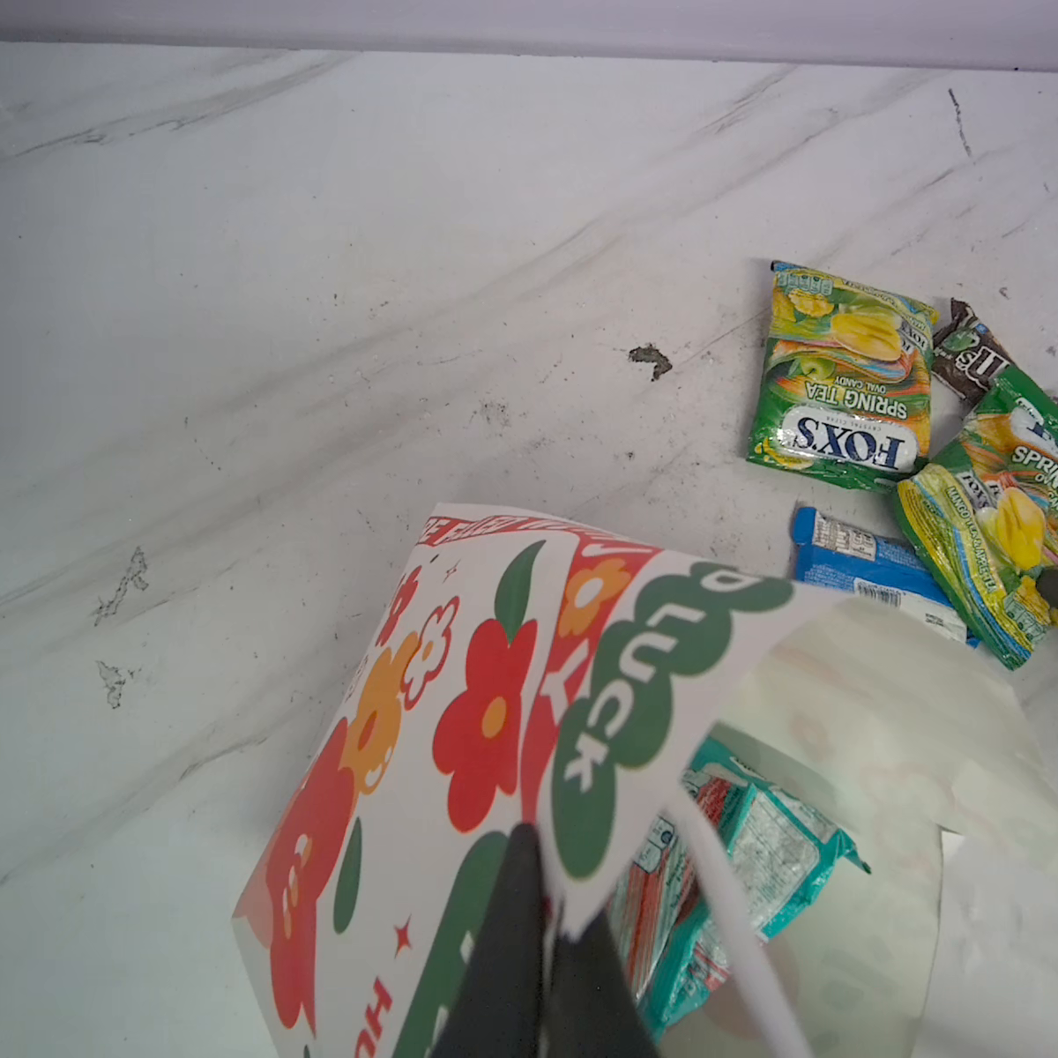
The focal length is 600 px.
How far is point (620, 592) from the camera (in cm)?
10.3
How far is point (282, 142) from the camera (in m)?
0.461
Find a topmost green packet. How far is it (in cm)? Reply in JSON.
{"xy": [848, 354], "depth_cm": 41.2}
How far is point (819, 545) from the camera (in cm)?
39.9
